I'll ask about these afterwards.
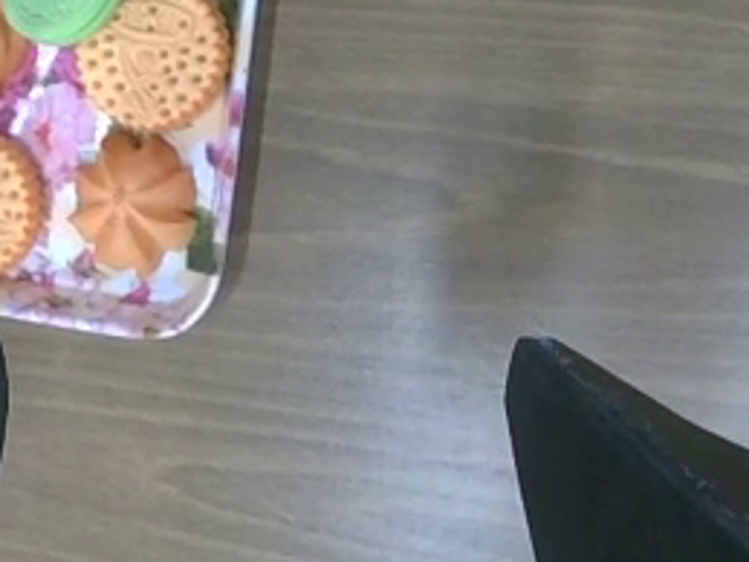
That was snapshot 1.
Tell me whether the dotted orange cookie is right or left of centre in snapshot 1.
left
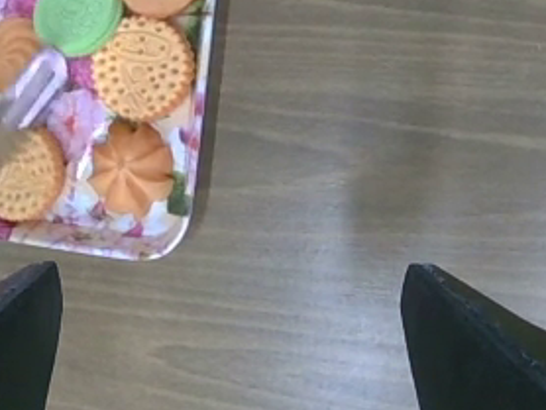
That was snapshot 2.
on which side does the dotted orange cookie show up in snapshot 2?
left
